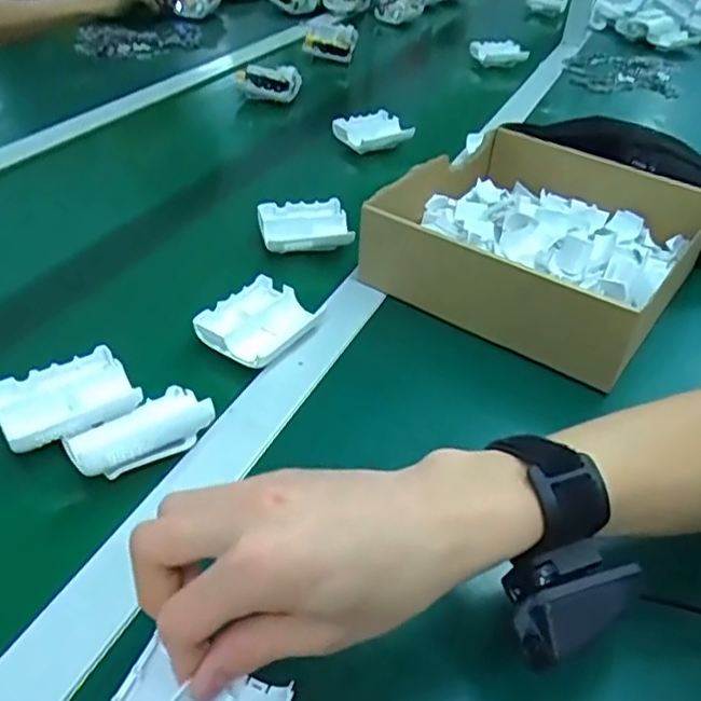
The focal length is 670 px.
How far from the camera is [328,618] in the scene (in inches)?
10.20

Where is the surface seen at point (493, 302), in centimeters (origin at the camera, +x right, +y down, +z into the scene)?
(10.6, -3.5, 49.5)

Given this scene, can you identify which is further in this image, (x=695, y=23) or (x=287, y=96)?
(x=695, y=23)

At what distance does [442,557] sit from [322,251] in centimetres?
39.1

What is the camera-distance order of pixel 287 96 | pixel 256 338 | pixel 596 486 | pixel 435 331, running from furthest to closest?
pixel 287 96 > pixel 435 331 > pixel 256 338 > pixel 596 486

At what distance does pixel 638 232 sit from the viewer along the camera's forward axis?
23.85 inches

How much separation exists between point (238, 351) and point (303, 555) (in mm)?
243

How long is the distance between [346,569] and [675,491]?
16.7cm

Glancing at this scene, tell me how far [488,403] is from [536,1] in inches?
43.12

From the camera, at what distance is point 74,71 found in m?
0.972

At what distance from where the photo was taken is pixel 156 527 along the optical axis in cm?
26.9

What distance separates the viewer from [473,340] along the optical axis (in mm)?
526

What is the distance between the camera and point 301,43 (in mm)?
1038

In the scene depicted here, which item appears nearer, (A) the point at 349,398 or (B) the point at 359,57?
(A) the point at 349,398

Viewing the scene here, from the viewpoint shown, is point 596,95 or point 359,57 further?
point 359,57

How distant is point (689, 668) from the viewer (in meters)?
0.340

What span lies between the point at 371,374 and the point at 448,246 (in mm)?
144

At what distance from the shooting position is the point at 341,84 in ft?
3.520

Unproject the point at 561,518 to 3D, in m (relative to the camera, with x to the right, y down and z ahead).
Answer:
(0.091, 0.072, 0.288)

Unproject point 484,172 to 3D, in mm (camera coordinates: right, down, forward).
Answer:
(133, -177, 662)

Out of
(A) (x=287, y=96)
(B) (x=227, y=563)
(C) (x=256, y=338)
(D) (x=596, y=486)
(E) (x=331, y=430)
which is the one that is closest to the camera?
(B) (x=227, y=563)

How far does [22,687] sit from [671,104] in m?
1.057

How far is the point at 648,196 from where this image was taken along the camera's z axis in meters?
0.628
